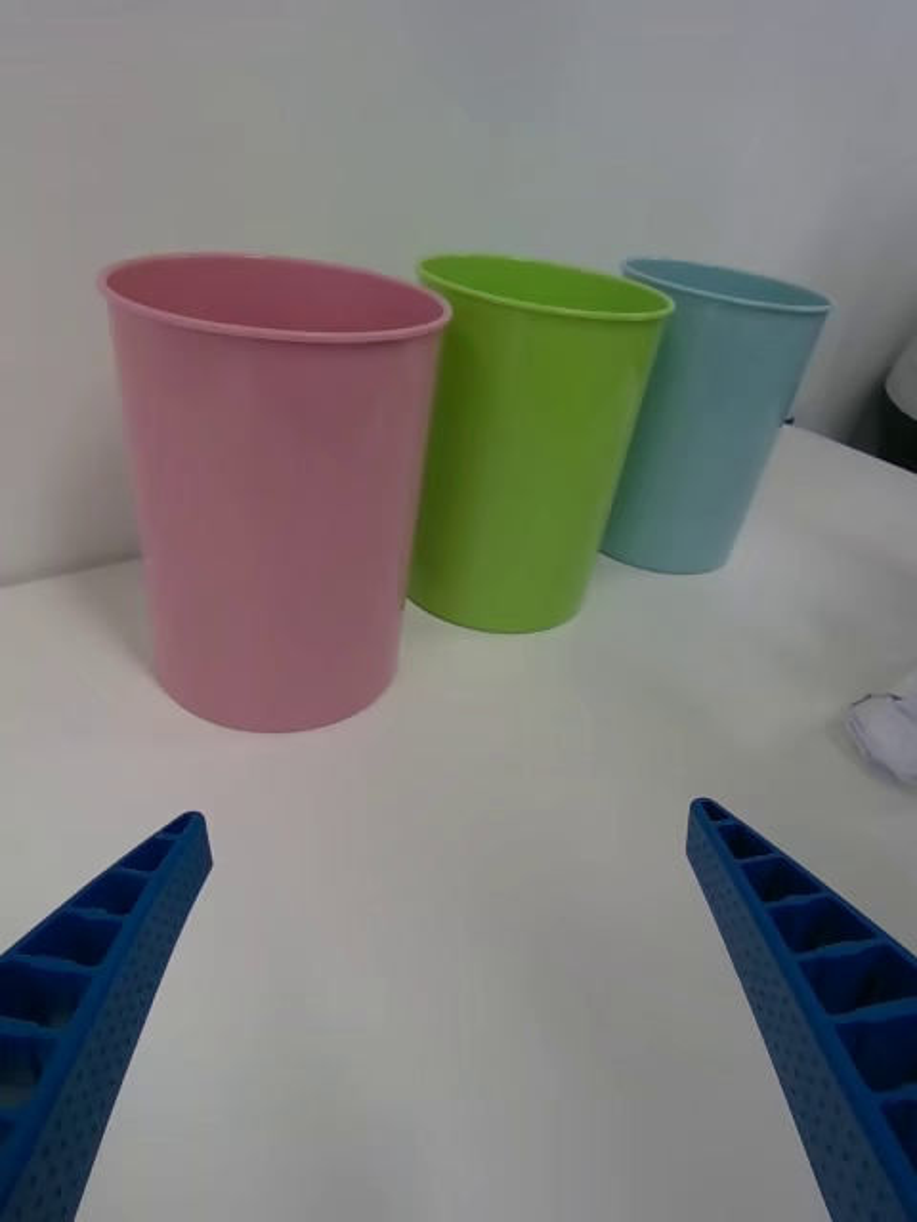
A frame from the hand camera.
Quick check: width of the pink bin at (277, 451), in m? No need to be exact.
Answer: ~0.13 meters
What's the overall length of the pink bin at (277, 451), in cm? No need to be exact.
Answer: ~25 centimeters
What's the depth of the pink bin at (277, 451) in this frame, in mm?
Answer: ~313 millimeters
